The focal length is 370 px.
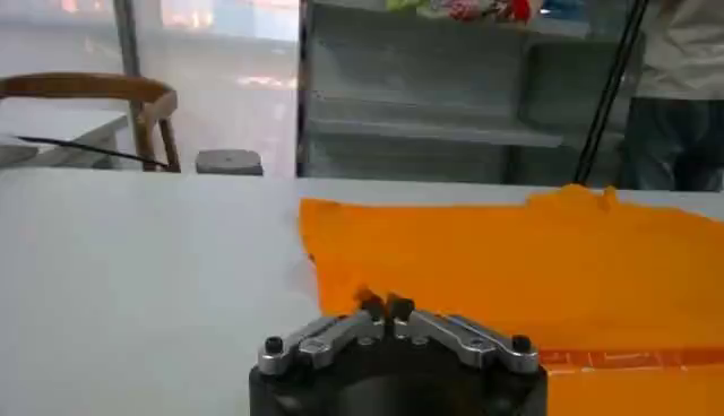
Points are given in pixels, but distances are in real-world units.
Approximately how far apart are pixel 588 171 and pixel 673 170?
0.898 ft

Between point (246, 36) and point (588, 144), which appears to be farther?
point (246, 36)

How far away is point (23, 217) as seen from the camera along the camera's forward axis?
34.4 cm

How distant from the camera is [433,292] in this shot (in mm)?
294

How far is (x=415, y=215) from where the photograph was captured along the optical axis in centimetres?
41.9

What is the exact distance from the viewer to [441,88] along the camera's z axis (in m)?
1.53

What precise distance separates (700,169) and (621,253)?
3.969 ft

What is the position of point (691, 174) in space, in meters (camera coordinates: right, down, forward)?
(1.104, -0.128, 1.244)

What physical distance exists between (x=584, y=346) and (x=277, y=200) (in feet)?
1.07

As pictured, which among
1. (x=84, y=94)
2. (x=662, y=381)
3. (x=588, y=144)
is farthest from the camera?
(x=84, y=94)

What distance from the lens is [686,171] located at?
1.24 metres

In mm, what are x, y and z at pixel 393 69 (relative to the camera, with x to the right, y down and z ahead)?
(118, -567, 1476)

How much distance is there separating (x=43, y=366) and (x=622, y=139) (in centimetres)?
155.8

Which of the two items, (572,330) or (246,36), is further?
(246,36)

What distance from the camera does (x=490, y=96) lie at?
1573mm

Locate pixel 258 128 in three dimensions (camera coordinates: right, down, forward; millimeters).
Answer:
(-472, -380, 1678)

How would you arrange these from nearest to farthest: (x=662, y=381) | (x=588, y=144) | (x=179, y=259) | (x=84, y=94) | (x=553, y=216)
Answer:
(x=662, y=381) < (x=179, y=259) < (x=553, y=216) < (x=588, y=144) < (x=84, y=94)

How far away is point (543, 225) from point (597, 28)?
3.630ft

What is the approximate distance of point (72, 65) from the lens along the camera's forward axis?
1521 millimetres

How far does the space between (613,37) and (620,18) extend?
0.179 feet

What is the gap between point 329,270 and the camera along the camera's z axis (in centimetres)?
30.3

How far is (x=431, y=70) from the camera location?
58.94 inches

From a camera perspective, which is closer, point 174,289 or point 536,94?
point 174,289
